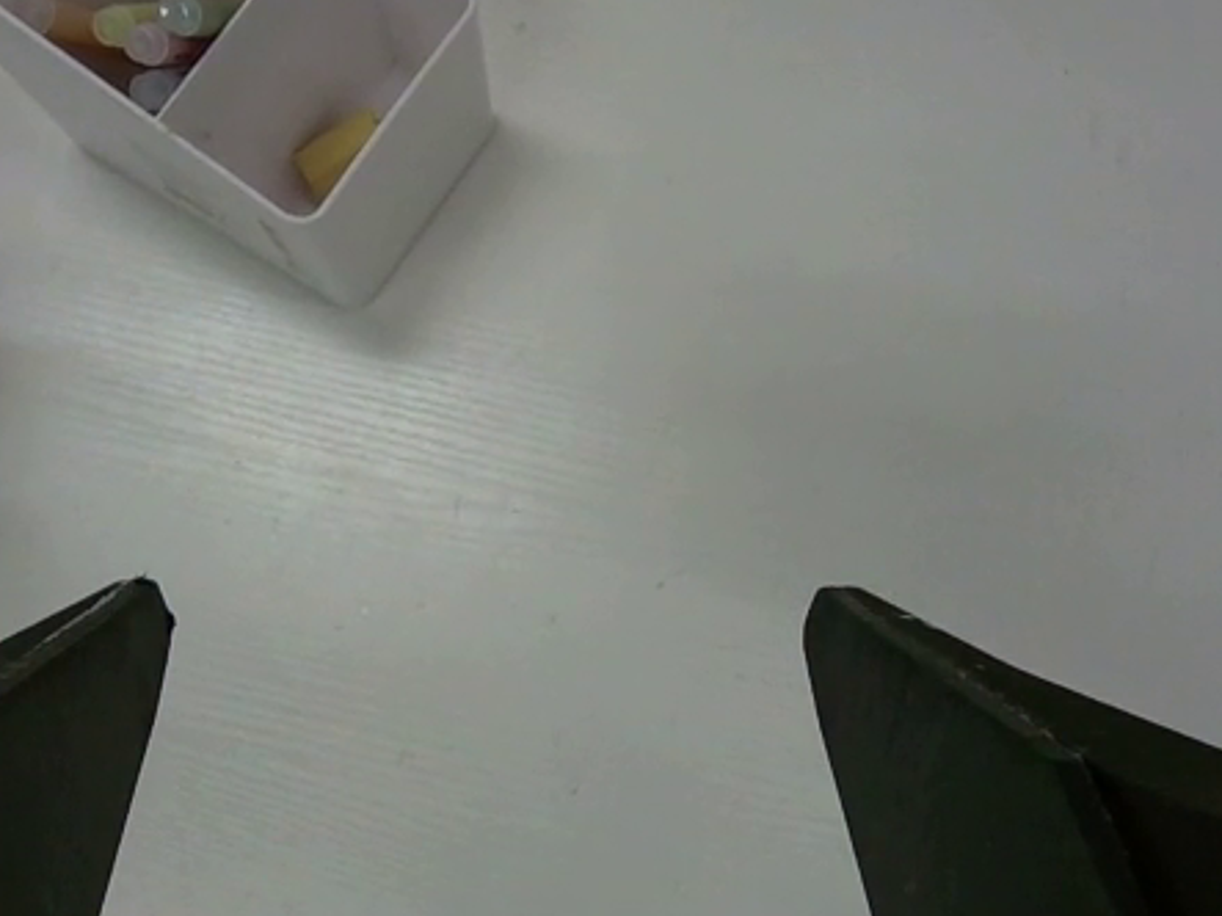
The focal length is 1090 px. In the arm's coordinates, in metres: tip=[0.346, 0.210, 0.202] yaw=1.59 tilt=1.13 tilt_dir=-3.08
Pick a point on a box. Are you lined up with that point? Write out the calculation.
Box: at (390, 213)
Going straight down, the gripper lands at: (558, 692)
Gap right in the image ≈ -0.049 m
Gap up in the image ≈ 0.150 m
Image right, in the arm's axes = (cos(yaw), sin(yaw)) = (cos(1.59), sin(1.59)) = (-0.019, 1.000)
Image up, in the arm's axes = (-sin(yaw), cos(yaw)) = (-1.000, -0.019)
Move = gap right * image right + gap up * image up = -0.049 * (-0.019, 1.000) + 0.150 * (-1.000, -0.019) = (-0.149, -0.052) m
New position = tip + move = (0.346, 0.210) + (-0.149, -0.052) = (0.197, 0.158) m
Length of the move = sqrt((-0.149)^2 + (-0.052)^2) = 0.158 m
Lined up (within 0.02 m)? 0.158 >= 0.02, so no
